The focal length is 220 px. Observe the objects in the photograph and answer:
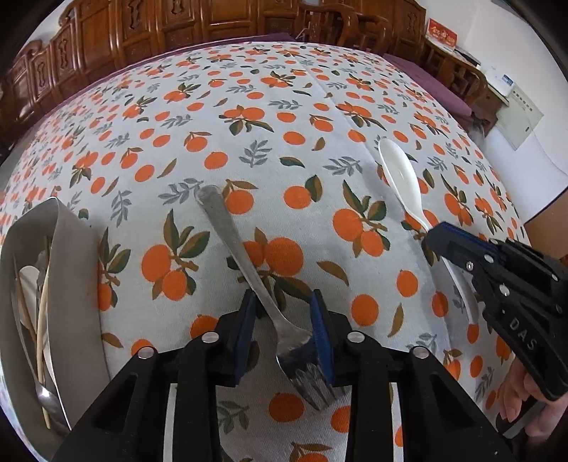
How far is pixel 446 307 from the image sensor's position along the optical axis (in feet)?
0.444

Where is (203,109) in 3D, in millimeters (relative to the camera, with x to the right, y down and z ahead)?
(-94, -155, 209)

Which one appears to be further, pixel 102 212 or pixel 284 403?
pixel 102 212

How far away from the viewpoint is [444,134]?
247mm

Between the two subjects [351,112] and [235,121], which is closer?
[235,121]

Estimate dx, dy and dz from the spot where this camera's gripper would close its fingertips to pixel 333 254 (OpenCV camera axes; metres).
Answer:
(0.035, -0.026, 0.016)

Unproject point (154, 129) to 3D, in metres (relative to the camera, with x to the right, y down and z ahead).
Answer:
(-0.146, -0.127, 0.192)

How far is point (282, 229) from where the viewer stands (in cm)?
15.1

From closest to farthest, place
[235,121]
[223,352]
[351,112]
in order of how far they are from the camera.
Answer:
[223,352] → [235,121] → [351,112]

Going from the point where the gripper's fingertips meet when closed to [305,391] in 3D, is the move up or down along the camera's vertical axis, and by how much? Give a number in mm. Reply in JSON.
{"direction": "down", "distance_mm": 55}

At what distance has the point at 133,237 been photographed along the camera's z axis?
139 mm

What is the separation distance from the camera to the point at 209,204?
15.5cm

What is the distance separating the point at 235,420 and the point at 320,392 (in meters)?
0.055

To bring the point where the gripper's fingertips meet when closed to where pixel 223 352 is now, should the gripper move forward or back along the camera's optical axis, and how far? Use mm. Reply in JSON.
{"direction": "back", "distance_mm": 59}

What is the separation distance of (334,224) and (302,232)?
0.025m

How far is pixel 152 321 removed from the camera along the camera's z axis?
11.7 centimetres

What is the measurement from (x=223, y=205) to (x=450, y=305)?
0.200 meters

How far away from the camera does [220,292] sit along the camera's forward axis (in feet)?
0.428

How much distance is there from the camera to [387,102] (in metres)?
0.257

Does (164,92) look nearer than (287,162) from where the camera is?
No

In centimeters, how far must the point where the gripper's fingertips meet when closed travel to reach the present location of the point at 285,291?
0.5

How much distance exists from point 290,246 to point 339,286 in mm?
42

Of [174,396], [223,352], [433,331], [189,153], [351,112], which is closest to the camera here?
[223,352]

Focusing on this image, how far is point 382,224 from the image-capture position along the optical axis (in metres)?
0.161

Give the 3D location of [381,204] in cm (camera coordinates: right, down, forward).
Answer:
(8.2, -3.1, 16.9)

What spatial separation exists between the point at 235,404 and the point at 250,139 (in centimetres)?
21.2

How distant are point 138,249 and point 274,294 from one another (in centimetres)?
10.5
